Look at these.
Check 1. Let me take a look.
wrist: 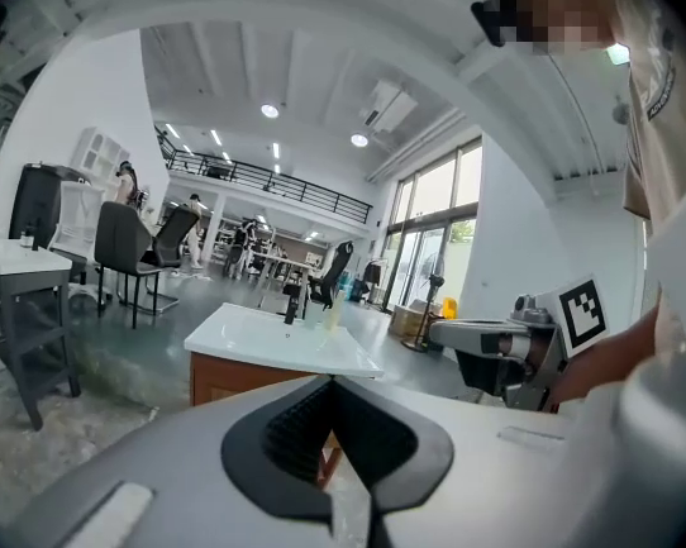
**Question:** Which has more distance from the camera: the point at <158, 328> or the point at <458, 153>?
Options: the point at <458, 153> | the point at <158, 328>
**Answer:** the point at <458, 153>

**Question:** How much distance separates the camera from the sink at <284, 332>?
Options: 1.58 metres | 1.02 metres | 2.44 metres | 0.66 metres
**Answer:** 0.66 metres

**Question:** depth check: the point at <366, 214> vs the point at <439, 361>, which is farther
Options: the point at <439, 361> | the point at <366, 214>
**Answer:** the point at <366, 214>

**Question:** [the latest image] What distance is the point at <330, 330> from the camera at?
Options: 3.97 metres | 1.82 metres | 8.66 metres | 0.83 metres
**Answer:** 0.83 metres

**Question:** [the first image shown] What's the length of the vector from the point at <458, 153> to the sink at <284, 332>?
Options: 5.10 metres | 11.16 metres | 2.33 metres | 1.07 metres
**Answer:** 5.10 metres

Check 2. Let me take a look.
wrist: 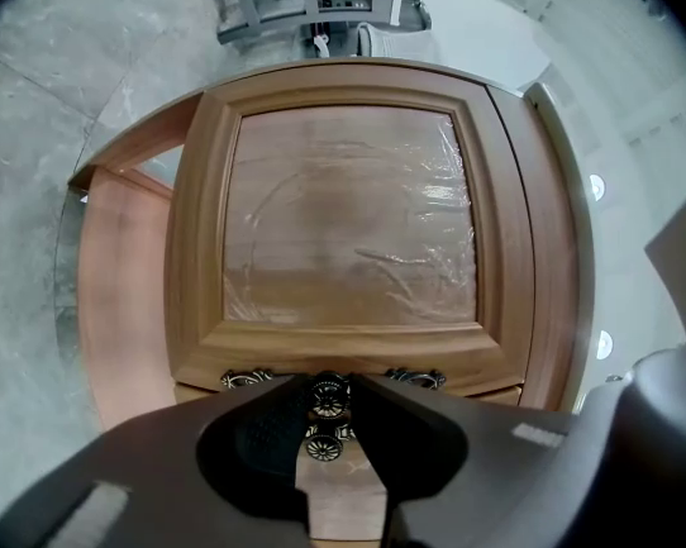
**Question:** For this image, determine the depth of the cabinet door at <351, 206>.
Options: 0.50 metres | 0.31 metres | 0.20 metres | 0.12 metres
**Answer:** 0.12 metres

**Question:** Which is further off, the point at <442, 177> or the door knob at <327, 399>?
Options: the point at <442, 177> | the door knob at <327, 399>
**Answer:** the point at <442, 177>

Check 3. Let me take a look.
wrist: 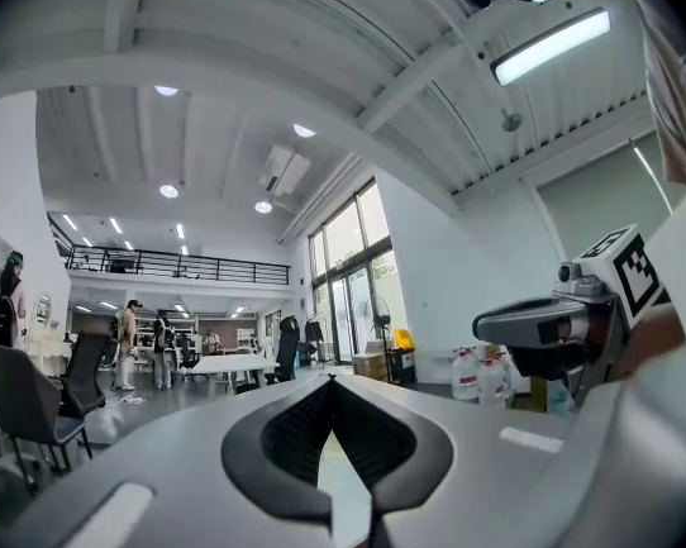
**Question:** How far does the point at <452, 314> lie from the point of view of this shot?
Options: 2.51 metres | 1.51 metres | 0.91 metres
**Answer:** 2.51 metres

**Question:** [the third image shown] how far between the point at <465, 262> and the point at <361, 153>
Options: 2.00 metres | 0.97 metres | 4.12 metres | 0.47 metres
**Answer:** 2.00 metres

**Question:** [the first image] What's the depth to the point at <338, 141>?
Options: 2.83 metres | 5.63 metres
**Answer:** 5.63 metres

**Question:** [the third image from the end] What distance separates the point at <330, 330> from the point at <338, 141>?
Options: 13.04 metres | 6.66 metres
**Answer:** 6.66 metres

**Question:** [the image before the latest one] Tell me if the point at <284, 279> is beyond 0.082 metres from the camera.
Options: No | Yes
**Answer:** Yes

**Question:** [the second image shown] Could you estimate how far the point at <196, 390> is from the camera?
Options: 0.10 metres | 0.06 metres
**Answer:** 0.10 metres

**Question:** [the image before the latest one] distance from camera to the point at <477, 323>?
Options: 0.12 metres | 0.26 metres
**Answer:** 0.12 metres

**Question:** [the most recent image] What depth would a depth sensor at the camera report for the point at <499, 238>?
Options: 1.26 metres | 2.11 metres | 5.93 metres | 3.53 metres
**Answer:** 2.11 metres

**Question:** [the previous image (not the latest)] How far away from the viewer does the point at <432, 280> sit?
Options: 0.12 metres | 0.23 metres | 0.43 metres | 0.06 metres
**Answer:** 0.12 metres

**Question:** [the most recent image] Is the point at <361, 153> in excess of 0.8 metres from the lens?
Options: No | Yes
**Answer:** Yes

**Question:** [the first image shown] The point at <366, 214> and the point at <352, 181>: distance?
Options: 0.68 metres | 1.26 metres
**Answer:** 1.26 metres

